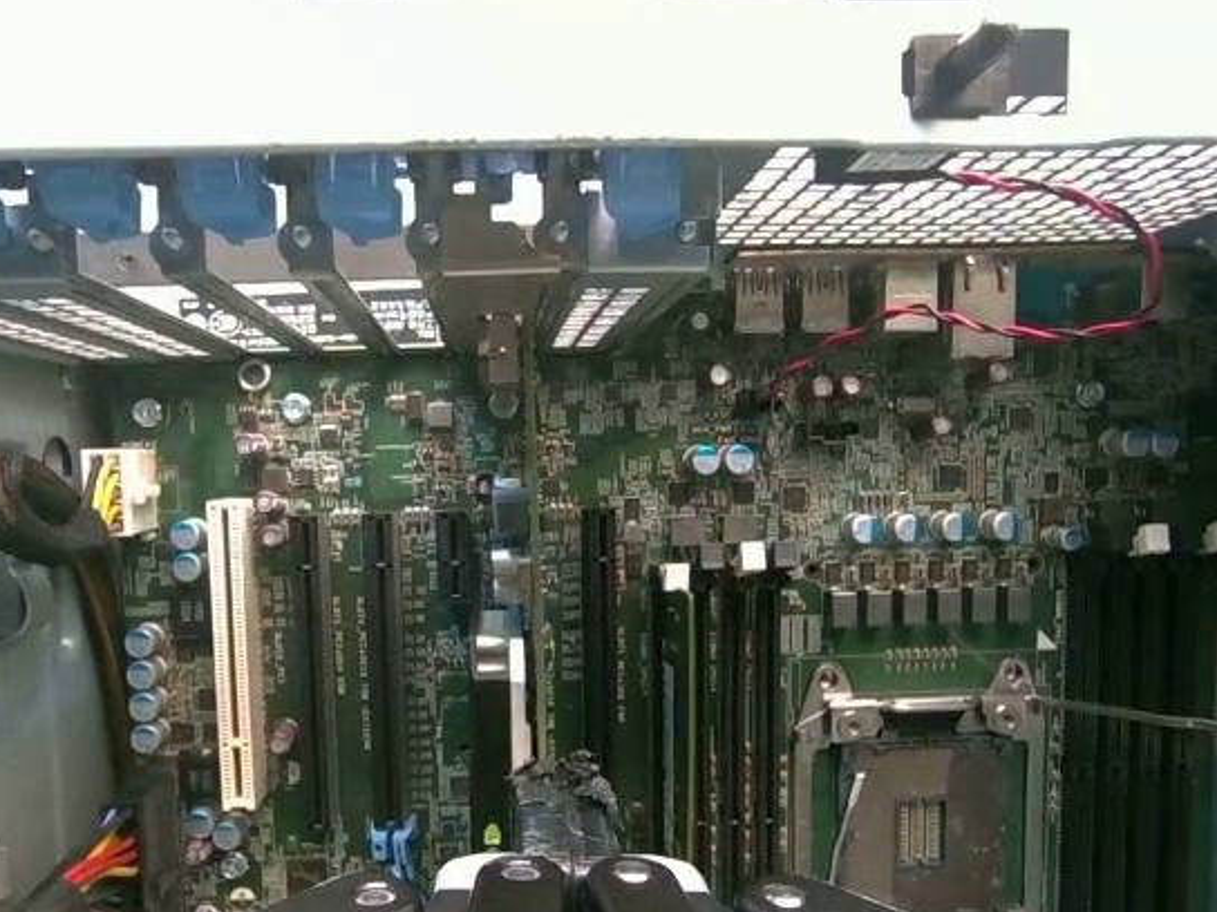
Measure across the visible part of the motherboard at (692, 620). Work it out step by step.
Real span ≈ 27.5 cm
Opposite edges: (128, 620), (1068, 620)
Apparent span = 1068 − 128 = 940 px
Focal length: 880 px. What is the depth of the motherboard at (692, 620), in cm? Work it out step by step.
Distance = focal length × real span / apparent span = 880 × 27.5 / 940 = 25.7 cm
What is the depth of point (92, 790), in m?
0.25
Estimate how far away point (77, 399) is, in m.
0.24
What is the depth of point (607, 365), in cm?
25.0
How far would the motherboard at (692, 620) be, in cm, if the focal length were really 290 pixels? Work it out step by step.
Distance = focal length × real span / apparent span = 290 × 27.5 / 940 = 8.5 cm
